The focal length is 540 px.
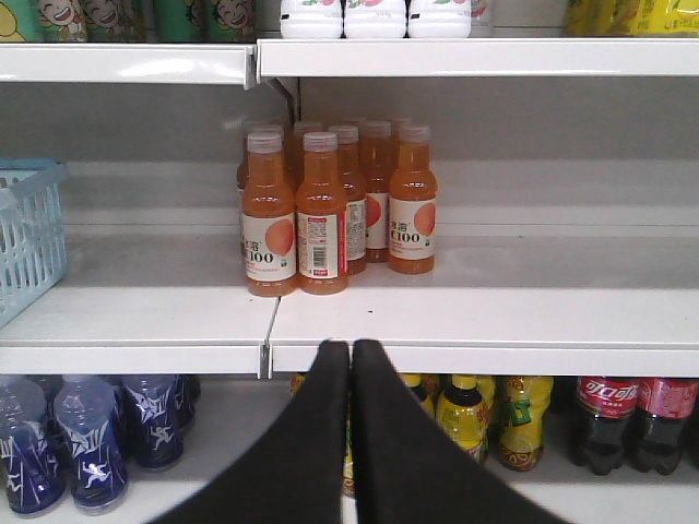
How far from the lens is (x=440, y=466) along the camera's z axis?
0.232 ft

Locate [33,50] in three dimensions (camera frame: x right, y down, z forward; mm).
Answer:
(-263, -165, 459)

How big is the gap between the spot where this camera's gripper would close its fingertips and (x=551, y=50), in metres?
0.422

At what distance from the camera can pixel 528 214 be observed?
87.2cm

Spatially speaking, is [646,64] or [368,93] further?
[368,93]

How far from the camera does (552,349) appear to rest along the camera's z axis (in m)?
0.561

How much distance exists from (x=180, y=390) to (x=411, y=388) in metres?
0.369

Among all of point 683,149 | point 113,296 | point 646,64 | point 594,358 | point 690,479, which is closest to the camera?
point 646,64

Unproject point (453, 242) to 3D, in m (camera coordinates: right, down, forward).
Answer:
(0.169, -0.005, 0.846)

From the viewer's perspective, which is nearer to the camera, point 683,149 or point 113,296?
point 113,296

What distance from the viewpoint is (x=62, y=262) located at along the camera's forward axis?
2.333ft

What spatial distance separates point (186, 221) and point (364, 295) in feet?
1.196

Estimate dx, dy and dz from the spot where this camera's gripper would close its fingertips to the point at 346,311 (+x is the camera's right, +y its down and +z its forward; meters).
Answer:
(0.001, 0.047, 0.512)

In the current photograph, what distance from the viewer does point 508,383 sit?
754 mm

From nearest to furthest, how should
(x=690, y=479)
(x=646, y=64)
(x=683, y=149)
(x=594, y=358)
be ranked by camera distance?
(x=646, y=64) → (x=594, y=358) → (x=690, y=479) → (x=683, y=149)

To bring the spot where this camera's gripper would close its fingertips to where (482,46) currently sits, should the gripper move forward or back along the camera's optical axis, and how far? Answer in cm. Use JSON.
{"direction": "forward", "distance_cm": 33.2}

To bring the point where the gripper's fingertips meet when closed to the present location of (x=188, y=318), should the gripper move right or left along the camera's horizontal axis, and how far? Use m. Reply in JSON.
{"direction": "left", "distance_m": 0.180}

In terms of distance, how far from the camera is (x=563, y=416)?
34.14 inches

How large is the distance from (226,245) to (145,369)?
0.979 feet

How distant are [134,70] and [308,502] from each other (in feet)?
1.563

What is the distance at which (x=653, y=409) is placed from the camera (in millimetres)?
748

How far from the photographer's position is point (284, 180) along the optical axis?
646mm

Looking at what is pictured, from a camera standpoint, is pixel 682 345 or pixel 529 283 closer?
pixel 682 345

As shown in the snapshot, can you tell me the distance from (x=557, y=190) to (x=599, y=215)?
0.081 meters

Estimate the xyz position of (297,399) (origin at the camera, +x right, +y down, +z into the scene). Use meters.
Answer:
(-0.008, 0.026, 0.091)

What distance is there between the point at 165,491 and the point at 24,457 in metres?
0.187

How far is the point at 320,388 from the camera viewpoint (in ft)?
0.306
